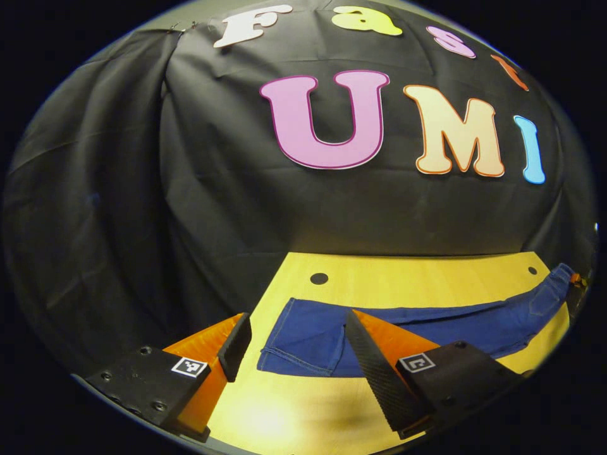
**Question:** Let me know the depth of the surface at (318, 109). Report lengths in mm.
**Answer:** 425 millimeters.

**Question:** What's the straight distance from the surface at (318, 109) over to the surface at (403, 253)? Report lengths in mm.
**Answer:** 546 millimeters.

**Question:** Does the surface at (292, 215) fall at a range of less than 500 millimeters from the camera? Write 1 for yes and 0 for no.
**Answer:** 0

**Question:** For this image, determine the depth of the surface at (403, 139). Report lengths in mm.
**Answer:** 418 millimeters.

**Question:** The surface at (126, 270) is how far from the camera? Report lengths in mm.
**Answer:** 421 millimeters.

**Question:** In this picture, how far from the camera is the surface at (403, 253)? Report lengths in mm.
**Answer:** 603 millimeters.

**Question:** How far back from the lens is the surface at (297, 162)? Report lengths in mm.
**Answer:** 517 millimeters.

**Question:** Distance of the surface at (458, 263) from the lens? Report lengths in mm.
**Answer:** 517 millimeters.

